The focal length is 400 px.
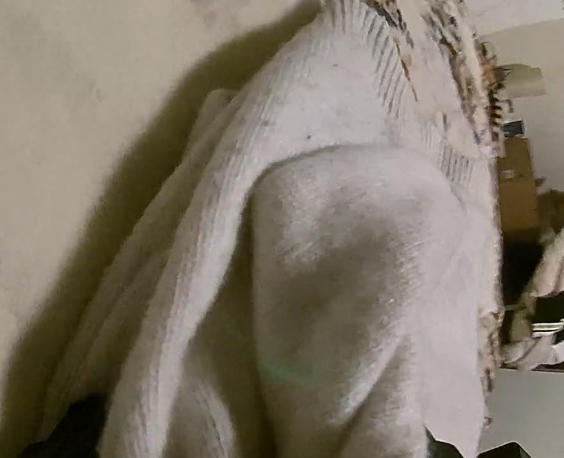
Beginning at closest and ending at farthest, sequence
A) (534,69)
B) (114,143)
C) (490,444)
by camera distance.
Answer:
(114,143)
(534,69)
(490,444)

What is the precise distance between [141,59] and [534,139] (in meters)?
2.12

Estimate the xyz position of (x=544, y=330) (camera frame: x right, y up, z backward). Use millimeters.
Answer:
(1097, -363, -1322)

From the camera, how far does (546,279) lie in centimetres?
139.1

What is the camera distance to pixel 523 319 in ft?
4.60

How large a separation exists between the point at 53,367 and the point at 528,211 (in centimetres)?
192.1

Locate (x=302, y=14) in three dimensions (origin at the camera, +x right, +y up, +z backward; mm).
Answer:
(12, 104, -171)

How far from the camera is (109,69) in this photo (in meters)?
0.09

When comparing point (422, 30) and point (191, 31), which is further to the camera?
point (422, 30)

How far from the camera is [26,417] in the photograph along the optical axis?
66mm

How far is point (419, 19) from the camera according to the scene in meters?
0.38

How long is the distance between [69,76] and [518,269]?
2016mm

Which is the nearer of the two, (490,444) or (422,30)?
(422,30)

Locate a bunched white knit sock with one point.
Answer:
[300,306]

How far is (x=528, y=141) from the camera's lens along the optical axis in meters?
1.71

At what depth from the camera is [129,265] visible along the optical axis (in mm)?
87

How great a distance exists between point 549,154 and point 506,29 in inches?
31.69

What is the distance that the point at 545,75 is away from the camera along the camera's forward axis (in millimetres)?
1382
